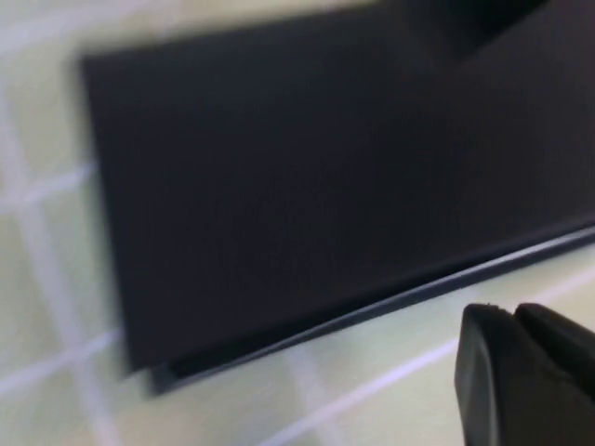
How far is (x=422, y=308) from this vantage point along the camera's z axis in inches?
6.35

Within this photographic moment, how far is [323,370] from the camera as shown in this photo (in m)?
0.153

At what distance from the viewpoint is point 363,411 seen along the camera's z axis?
15.3cm

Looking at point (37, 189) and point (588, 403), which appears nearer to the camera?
point (588, 403)

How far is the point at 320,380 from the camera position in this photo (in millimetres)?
152

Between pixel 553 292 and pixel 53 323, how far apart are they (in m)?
0.142

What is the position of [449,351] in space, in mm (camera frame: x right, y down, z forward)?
(44, 35, 161)

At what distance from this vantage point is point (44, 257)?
5.83 inches

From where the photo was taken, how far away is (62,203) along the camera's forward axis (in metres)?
0.152

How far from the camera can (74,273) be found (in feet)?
0.486

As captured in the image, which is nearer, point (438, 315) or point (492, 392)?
point (492, 392)

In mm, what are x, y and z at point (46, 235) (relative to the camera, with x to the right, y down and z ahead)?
(-65, 1, 150)

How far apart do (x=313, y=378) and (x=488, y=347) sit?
6.2cm

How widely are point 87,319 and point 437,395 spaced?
0.097 metres

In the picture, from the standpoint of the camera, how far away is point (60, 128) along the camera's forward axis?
6.17 inches

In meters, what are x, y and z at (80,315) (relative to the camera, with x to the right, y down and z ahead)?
(-0.055, 0.022, 0.146)

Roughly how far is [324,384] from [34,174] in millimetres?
97

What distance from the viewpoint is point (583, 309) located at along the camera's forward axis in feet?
0.564

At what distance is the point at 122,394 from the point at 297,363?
45 mm

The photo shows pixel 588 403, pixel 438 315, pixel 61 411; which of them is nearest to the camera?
pixel 588 403

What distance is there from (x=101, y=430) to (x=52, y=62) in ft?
0.333

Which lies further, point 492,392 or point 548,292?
point 548,292

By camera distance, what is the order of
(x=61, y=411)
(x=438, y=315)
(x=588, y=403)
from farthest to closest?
1. (x=438, y=315)
2. (x=61, y=411)
3. (x=588, y=403)
